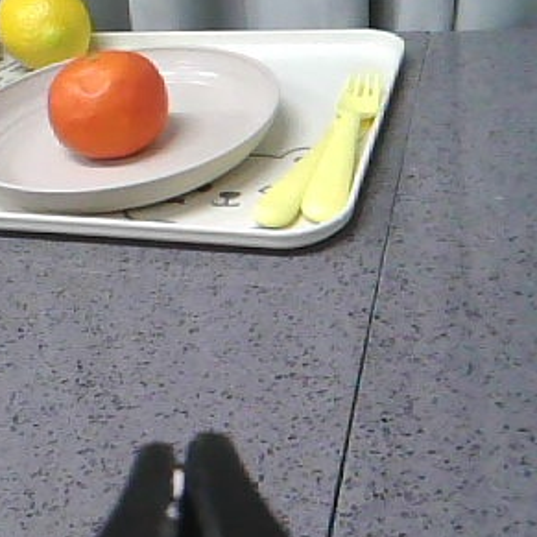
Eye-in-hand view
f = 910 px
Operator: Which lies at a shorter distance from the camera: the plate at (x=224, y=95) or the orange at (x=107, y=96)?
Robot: The orange
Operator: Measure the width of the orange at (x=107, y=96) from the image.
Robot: 68 mm
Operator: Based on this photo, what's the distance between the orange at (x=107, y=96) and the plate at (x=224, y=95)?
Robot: 121 mm
